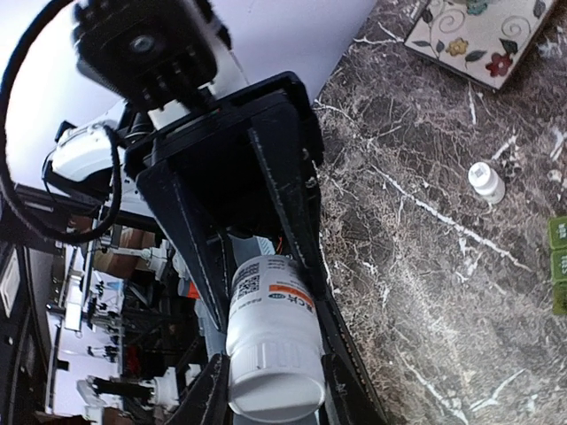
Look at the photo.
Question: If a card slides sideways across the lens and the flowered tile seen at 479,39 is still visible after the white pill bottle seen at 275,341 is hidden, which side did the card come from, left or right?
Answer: Left.

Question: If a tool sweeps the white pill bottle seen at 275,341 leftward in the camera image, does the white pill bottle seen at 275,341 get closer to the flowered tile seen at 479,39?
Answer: No.

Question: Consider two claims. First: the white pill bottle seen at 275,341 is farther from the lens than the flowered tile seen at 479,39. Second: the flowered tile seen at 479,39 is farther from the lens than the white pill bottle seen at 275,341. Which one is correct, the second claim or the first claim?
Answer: The second claim.

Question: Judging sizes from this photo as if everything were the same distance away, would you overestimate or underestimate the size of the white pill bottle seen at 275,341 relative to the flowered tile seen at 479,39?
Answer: Overestimate.

